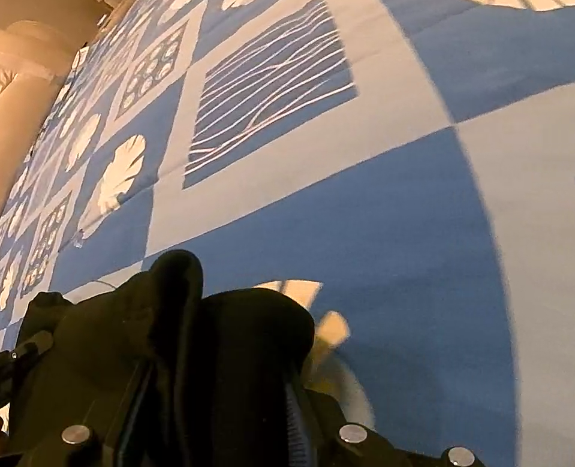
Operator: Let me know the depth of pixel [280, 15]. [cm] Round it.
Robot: 30 centimetres.
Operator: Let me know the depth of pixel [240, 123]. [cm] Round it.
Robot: 26 centimetres.
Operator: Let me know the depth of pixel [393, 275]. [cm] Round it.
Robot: 14 centimetres.
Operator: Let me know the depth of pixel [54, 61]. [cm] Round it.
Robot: 140 centimetres.
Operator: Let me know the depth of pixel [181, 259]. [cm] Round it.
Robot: 13 centimetres.
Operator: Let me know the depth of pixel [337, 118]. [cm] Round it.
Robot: 20 centimetres.
